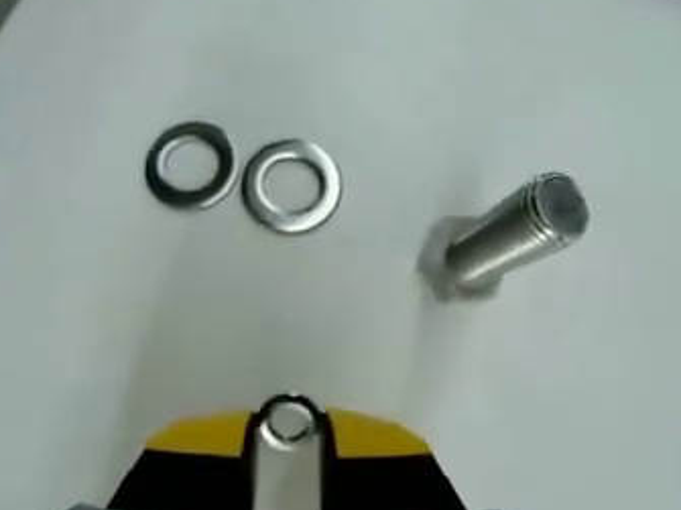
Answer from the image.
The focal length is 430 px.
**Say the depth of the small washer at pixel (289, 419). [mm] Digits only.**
134

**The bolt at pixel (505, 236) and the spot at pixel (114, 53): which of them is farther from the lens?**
spot at pixel (114, 53)

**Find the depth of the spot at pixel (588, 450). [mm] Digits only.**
147

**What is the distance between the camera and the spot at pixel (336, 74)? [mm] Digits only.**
167

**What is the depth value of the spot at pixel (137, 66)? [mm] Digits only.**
157

